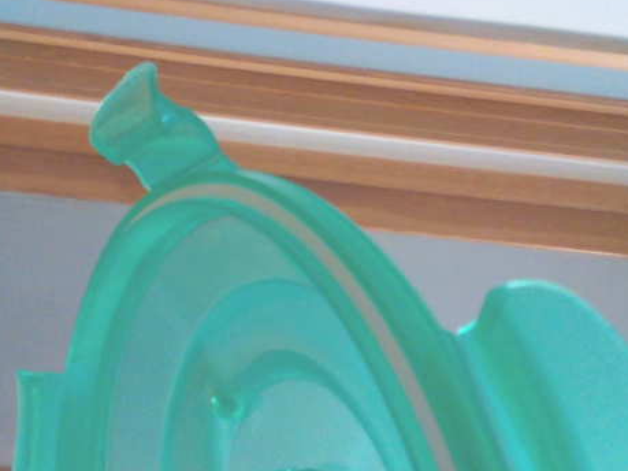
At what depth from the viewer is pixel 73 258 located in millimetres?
1627

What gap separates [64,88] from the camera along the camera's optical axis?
141.9 cm

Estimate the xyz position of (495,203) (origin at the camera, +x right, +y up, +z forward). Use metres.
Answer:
(0.353, 0.063, 1.633)

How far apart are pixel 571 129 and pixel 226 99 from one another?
0.623 meters

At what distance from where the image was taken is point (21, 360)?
1.662m

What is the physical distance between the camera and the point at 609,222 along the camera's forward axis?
165.7 cm

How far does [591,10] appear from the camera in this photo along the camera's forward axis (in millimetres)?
875

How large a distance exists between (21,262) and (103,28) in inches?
22.31

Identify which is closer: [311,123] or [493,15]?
[493,15]

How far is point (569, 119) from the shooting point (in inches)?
59.87

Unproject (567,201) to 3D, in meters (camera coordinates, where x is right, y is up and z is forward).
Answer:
(0.487, 0.065, 1.634)

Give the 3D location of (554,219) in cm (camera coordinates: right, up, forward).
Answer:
(46.8, 3.1, 164.6)

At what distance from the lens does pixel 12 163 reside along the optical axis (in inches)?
61.61

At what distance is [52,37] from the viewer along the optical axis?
133.1 cm

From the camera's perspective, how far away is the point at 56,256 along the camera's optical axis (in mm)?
1626

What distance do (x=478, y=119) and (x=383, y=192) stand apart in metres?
0.234

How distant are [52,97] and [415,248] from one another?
734mm

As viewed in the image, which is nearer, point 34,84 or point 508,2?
point 508,2

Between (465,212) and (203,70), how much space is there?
1.910 feet

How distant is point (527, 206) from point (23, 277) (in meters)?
1.001

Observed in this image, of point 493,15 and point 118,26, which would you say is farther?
point 118,26
